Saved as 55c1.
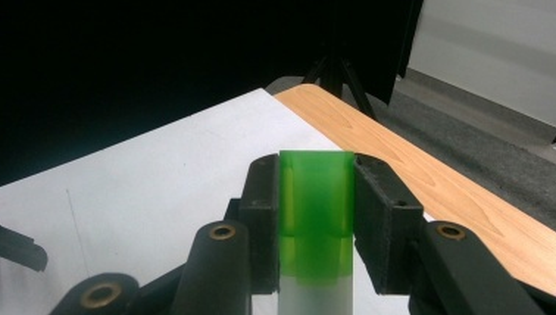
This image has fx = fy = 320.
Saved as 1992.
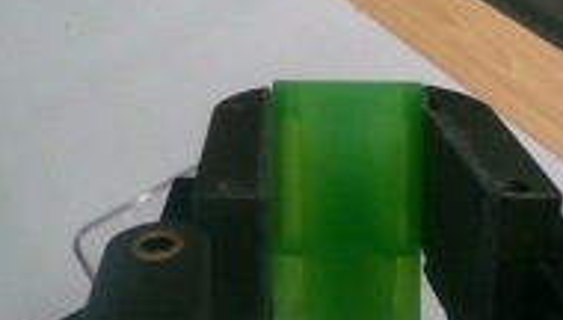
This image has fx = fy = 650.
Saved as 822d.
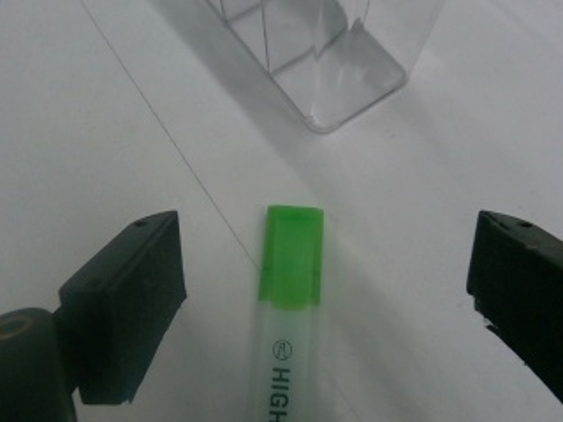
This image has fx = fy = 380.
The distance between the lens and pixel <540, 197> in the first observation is 1.17 m.
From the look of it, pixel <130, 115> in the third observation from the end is 0.93 m from the camera.
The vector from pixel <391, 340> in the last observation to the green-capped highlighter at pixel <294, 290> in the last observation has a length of 0.05 m.
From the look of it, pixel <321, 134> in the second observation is 0.09 m from the camera.
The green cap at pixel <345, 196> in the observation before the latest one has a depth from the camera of 0.09 m.
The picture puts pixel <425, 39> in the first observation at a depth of 1.69 m.
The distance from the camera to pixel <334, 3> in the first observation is 1.22 m.
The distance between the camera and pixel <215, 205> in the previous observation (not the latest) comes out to 0.07 m.
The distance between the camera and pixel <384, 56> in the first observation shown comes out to 1.27 m.
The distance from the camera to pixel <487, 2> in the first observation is 1.38 m.
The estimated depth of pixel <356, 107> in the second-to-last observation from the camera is 0.09 m.
